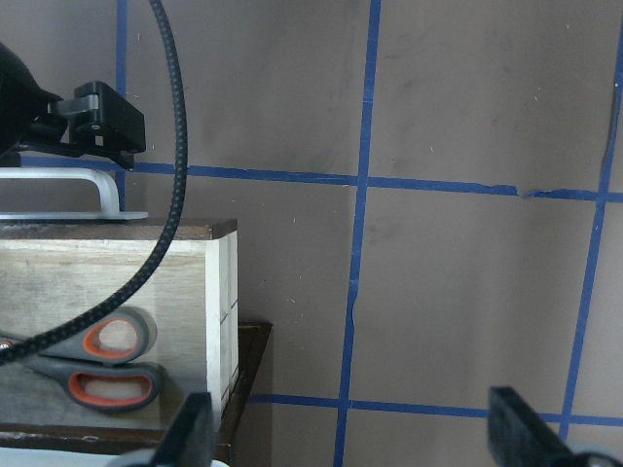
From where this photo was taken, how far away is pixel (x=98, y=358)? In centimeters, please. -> Its depth is about 33.4 cm.
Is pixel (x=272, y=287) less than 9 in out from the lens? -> no
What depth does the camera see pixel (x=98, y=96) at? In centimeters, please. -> 27.4 cm.
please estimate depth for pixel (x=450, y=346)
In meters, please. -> It's 0.474 m away.
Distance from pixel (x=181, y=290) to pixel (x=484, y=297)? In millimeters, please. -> Around 302 mm.
